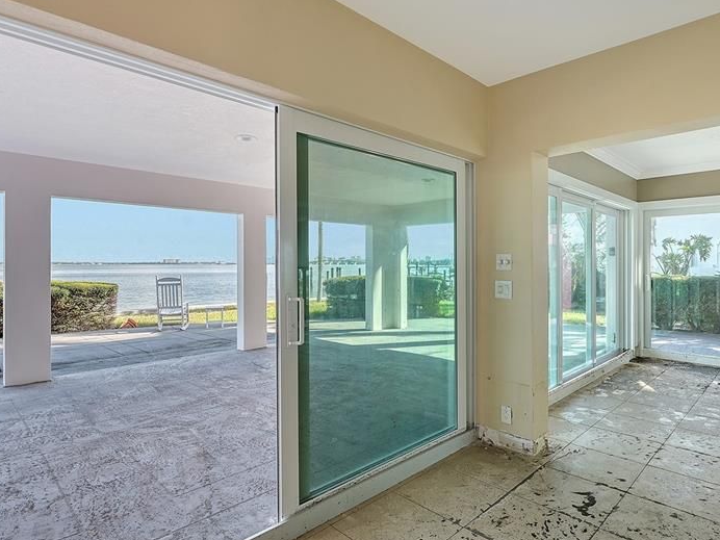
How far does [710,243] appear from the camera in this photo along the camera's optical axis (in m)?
5.53

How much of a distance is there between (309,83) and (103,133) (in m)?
2.93

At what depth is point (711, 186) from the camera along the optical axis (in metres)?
5.44

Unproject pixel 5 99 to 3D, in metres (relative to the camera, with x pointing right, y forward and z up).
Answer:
(-2.63, 2.97, 1.27)

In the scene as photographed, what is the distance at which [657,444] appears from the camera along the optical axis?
10.2ft

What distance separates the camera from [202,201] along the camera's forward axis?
19.3 ft

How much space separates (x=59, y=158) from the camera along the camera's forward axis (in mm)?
4694

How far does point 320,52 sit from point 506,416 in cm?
266

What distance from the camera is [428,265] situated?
283 centimetres

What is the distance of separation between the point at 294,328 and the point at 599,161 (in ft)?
14.7

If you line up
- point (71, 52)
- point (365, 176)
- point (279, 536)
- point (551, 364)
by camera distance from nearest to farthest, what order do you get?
1. point (71, 52)
2. point (279, 536)
3. point (365, 176)
4. point (551, 364)

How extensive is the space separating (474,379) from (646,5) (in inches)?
97.7

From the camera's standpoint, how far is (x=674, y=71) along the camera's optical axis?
2.24 metres

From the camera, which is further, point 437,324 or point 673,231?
point 673,231

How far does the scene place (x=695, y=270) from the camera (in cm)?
566

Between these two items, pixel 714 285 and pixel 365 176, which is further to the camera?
pixel 714 285

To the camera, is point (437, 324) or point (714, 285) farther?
point (714, 285)

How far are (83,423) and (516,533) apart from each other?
11.3 feet

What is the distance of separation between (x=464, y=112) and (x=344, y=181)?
1.14m

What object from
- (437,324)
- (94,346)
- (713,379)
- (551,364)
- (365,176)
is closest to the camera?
(365,176)

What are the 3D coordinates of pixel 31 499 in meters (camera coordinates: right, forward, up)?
(-1.90, 2.37, -1.32)

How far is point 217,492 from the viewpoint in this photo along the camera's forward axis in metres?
2.44

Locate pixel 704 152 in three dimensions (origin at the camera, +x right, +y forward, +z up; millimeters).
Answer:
(4013, 4792, 1378)
